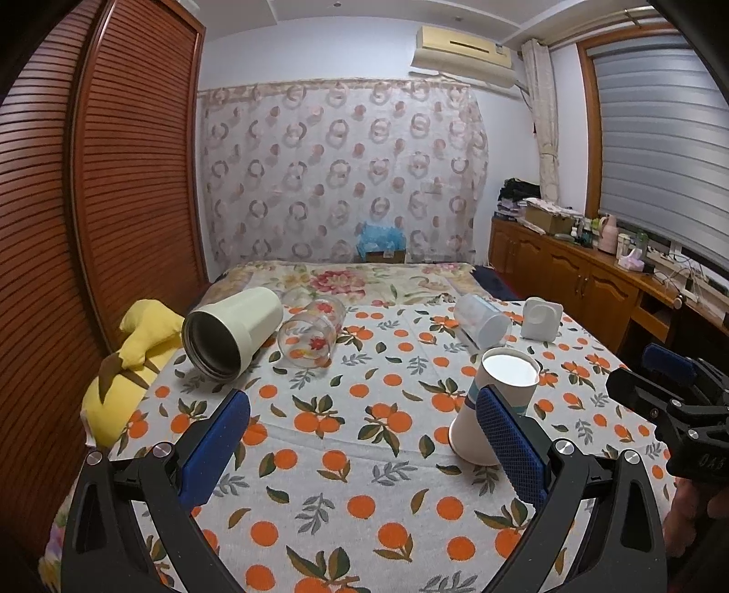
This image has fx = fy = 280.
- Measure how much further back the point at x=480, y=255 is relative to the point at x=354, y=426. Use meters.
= 2.07
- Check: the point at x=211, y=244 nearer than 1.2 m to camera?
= no
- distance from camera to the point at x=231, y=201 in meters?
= 1.96
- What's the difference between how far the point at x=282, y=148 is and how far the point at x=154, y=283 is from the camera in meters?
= 1.00
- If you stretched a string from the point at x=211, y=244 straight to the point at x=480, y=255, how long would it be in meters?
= 2.34
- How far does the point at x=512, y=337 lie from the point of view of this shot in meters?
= 0.39
